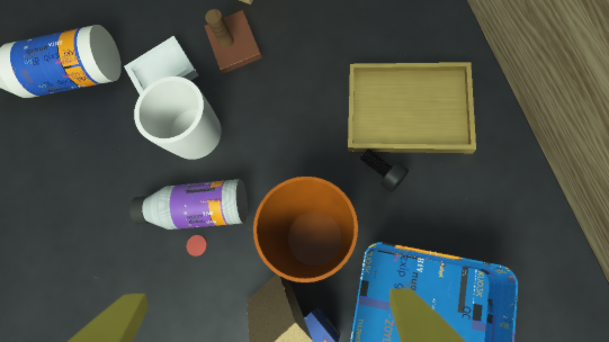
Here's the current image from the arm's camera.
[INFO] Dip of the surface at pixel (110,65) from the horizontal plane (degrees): 90
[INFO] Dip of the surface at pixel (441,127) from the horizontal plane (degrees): 0
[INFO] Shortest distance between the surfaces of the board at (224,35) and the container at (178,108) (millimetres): 49
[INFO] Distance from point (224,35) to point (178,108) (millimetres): 103
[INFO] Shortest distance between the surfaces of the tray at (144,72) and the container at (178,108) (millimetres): 32
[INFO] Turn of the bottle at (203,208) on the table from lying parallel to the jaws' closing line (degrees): 3
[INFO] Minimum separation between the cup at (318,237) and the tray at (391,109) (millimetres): 69
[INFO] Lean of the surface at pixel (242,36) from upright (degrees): 90
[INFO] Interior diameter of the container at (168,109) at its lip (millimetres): 65
